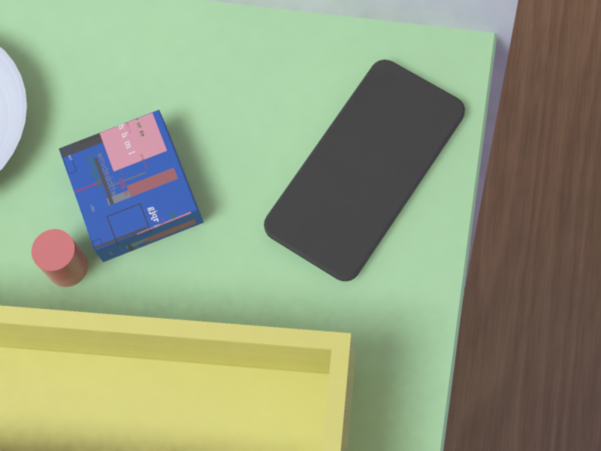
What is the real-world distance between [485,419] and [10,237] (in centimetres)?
76.9

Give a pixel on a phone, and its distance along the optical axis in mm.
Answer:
(364, 170), 836 mm

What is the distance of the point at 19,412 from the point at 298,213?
0.736ft

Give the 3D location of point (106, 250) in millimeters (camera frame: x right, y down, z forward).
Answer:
(-129, 17, 820)

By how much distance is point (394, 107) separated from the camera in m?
0.850

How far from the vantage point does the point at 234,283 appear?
0.826 m

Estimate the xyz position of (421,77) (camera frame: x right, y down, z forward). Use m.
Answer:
(0.084, -0.102, 0.857)

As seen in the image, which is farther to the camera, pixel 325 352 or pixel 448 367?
pixel 448 367

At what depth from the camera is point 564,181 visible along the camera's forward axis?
5.067 ft

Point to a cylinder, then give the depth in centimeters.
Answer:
[59,258], 80.0 centimeters

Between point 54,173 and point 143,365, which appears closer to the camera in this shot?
point 143,365

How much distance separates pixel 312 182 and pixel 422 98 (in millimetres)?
96

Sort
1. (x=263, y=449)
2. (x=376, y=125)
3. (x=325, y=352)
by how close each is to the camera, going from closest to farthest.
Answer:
(x=325, y=352)
(x=263, y=449)
(x=376, y=125)

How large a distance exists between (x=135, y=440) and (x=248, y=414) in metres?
0.074

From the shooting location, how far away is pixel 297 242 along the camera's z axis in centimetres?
82.3

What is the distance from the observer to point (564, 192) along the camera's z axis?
5.051ft

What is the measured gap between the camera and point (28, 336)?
30.69 inches

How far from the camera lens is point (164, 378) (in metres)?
0.805

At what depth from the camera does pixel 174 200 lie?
2.688ft
